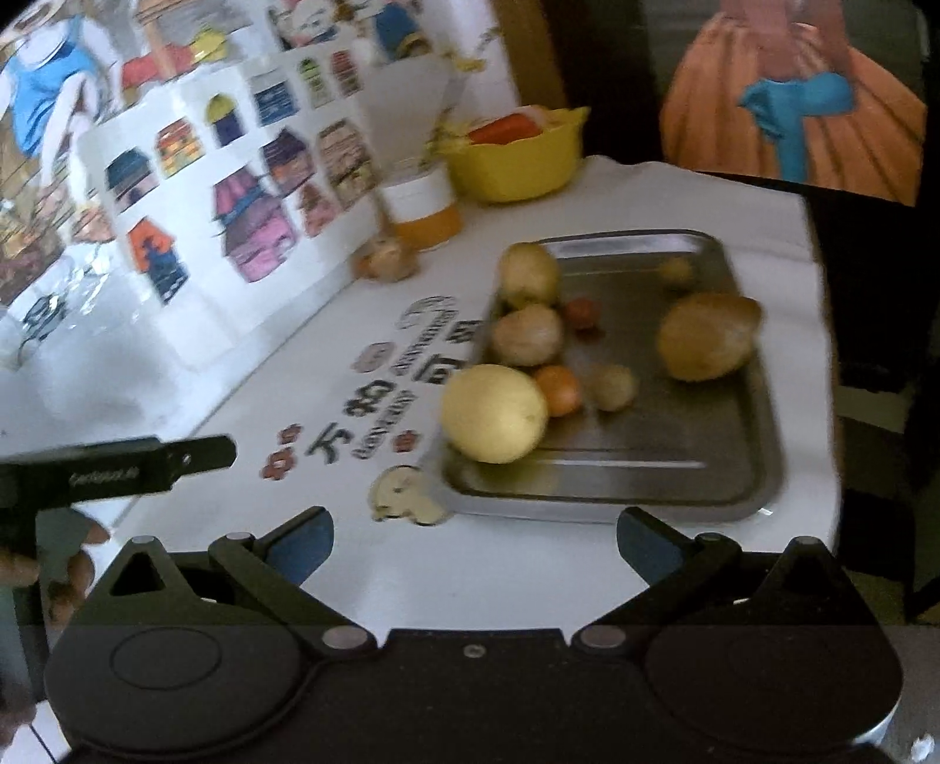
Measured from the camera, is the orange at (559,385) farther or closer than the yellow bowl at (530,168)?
closer
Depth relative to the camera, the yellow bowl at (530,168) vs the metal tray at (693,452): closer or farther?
farther
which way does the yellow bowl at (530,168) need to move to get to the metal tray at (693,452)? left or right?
right
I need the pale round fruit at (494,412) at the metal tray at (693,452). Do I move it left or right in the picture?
right
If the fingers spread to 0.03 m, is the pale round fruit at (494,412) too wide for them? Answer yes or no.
yes
